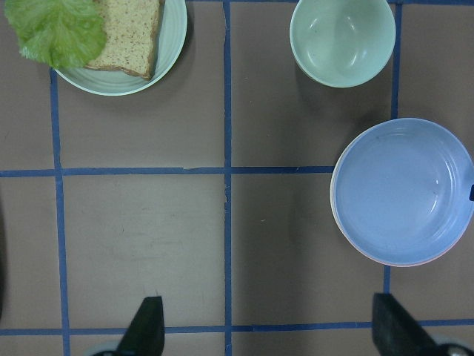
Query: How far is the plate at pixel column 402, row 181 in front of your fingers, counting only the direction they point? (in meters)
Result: 0.349 meters
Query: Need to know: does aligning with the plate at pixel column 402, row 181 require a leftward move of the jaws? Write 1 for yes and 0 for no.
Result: 0
